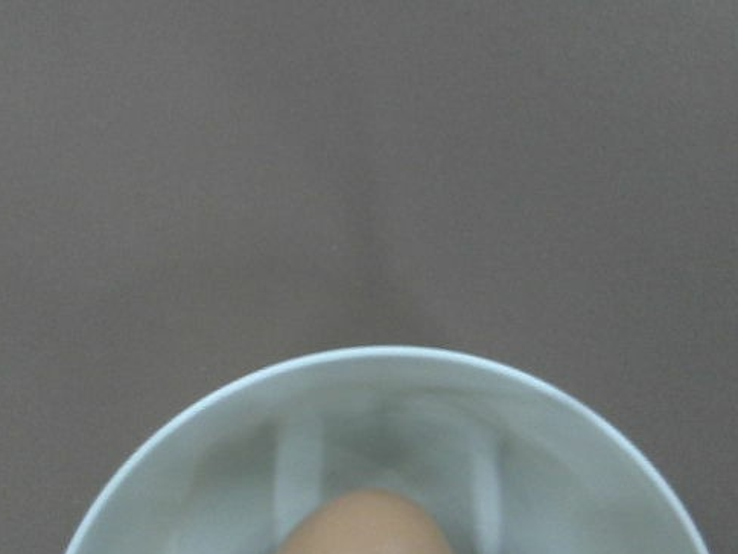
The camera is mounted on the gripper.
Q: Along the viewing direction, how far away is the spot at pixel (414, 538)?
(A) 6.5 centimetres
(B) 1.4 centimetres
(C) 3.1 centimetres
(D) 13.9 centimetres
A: (D) 13.9 centimetres
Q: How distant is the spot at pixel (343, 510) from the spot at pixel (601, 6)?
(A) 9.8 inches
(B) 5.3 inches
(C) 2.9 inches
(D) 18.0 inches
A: (B) 5.3 inches
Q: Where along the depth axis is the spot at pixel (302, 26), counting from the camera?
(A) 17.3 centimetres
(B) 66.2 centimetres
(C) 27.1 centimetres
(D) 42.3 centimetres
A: (A) 17.3 centimetres
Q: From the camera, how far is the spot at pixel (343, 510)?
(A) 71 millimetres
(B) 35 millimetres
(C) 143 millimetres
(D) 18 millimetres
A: (C) 143 millimetres
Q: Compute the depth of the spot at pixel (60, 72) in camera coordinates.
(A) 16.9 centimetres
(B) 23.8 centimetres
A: (A) 16.9 centimetres
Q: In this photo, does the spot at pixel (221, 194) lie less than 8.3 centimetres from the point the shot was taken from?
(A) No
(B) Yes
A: (A) No
